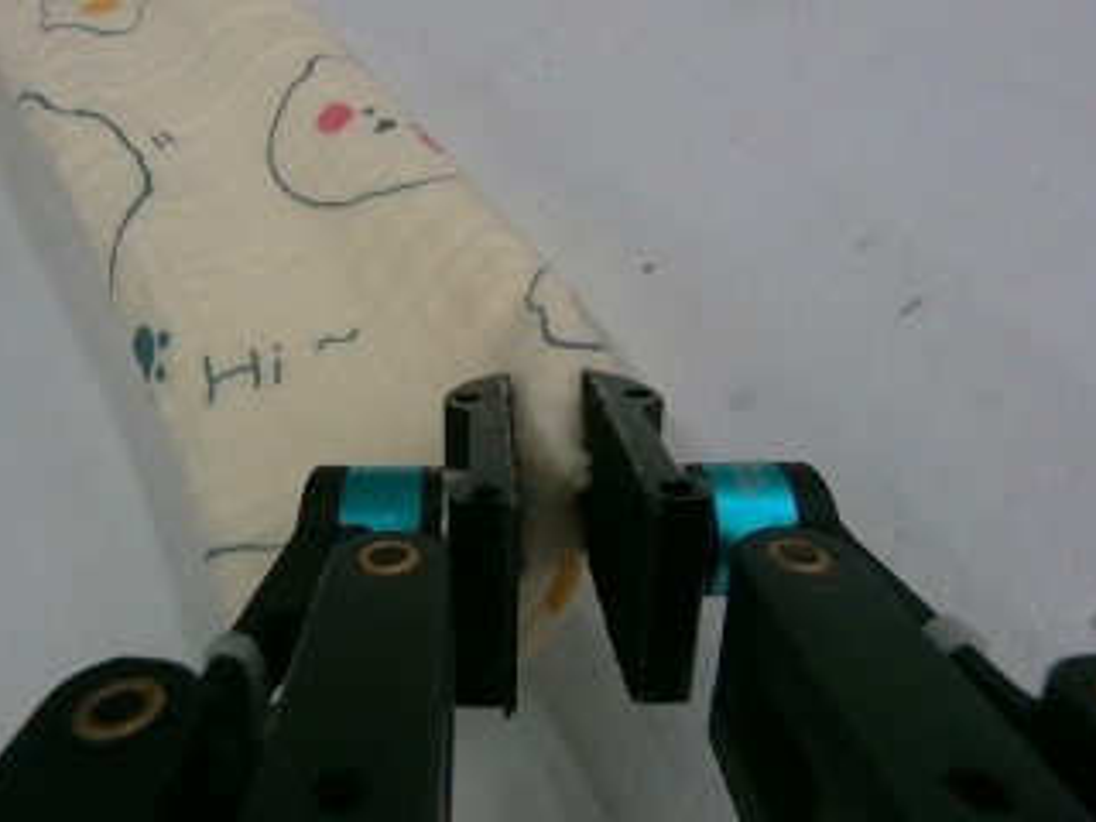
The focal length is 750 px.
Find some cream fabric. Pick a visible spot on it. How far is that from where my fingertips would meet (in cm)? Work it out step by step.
Where the fingertips would meet: pixel (527, 453), depth ~ 11.2 cm
Cream fabric: pixel (327, 282), depth ~ 13.6 cm
Ahead = object depth - fingertip depth = 13.6 - 11.2 = 2.4 cm
Right of the fingertips ~ -3.5 cm
Down from the fingertips ~ -3.0 cm
Straight-line distance = sqrt(ahead**2 + right**2 + down**2) = sqrt(2.4**2 + (-3.5)**2 + (-3.0)**2) = 5.2 cm
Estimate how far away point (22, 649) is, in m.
0.136
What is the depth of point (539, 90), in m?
0.167
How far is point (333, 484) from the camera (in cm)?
8.4
